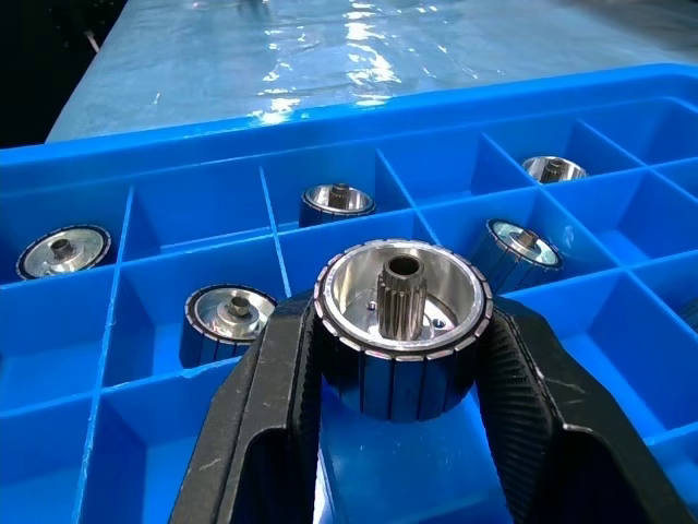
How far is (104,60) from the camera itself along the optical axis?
43.6 cm

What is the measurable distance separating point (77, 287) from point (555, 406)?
14.5 centimetres

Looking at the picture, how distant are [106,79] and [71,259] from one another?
0.317 m

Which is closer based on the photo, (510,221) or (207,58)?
(510,221)

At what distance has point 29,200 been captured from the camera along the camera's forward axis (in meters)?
0.162

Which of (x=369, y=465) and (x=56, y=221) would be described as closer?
(x=369, y=465)

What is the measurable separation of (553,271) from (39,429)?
17.0cm

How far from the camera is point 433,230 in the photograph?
168 mm

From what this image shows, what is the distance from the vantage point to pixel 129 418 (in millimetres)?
120

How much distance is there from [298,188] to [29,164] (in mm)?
101

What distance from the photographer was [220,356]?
134mm

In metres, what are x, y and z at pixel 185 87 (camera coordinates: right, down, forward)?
(-0.134, -0.154, 0.374)

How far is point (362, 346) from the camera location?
76 mm

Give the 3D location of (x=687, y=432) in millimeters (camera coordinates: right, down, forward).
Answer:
(88, 42, 107)

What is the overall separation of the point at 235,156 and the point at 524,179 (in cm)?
12.3

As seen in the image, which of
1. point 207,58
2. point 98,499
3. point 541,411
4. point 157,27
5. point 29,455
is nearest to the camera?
point 541,411

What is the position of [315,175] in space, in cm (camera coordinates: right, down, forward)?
(-1.1, -3.9, 18.9)

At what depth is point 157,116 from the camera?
33.5 cm

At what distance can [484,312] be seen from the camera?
81 millimetres

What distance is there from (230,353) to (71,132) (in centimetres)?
27.6

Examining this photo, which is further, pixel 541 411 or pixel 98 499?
pixel 98 499

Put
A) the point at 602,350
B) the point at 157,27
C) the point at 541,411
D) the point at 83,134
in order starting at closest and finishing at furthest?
1. the point at 541,411
2. the point at 602,350
3. the point at 83,134
4. the point at 157,27

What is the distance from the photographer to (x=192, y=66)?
1.354ft
